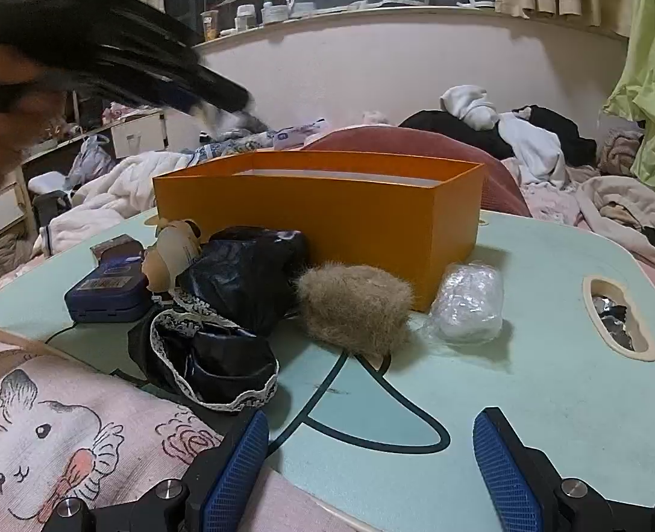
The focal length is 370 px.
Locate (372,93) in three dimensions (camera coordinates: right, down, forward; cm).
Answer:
(16.4, -71.3, 139.9)

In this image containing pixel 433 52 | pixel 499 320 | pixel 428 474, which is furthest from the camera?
pixel 433 52

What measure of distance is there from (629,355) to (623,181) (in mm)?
804

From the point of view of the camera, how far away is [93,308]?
0.650 ft

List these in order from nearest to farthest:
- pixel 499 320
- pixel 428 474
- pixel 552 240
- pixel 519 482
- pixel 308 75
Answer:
pixel 519 482 < pixel 428 474 < pixel 499 320 < pixel 552 240 < pixel 308 75

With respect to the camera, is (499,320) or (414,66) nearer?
(499,320)

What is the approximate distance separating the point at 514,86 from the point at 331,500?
57.31 inches

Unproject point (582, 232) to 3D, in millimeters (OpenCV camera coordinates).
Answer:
(260, -44, 318)

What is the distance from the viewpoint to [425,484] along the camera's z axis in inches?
3.86

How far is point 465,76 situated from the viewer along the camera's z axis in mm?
1214

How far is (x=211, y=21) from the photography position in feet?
5.065

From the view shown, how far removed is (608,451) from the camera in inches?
3.70

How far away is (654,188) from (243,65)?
169.0cm

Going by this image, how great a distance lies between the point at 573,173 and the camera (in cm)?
90.9

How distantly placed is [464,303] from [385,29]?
147.6 centimetres

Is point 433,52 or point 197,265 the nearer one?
point 197,265

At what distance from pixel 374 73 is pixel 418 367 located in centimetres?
147.3

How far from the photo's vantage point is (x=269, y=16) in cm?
138.0

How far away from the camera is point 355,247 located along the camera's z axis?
0.632ft

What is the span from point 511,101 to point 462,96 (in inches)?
12.08

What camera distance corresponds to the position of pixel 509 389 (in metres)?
0.133

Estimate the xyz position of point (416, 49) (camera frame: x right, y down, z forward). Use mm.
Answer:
(312, -860, 1249)

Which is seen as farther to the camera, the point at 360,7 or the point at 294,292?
the point at 360,7
